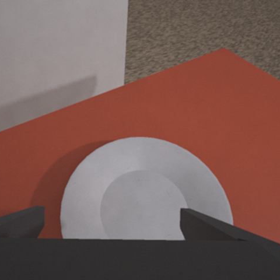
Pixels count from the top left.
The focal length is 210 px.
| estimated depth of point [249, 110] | 0.30 m |
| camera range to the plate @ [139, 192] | 0.21 m |
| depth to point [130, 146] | 0.23 m |
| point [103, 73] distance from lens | 0.72 m |
